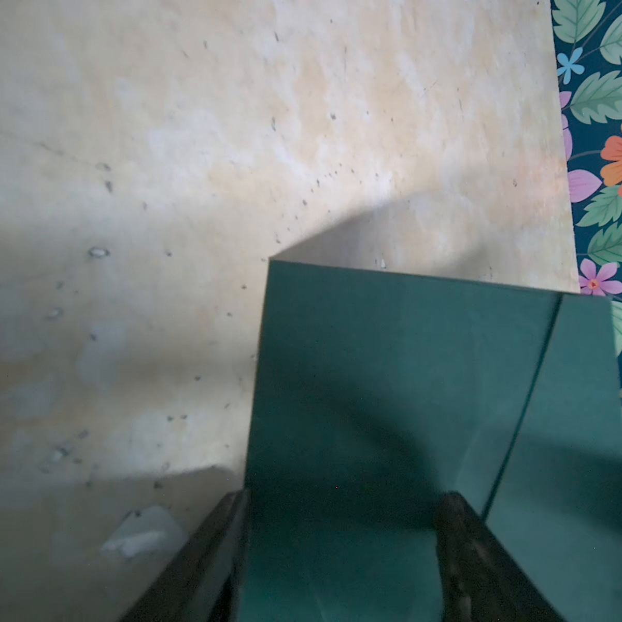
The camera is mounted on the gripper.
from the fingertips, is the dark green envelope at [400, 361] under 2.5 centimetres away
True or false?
false
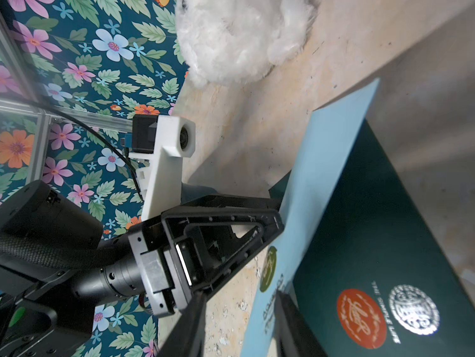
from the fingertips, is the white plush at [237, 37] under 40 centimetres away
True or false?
true
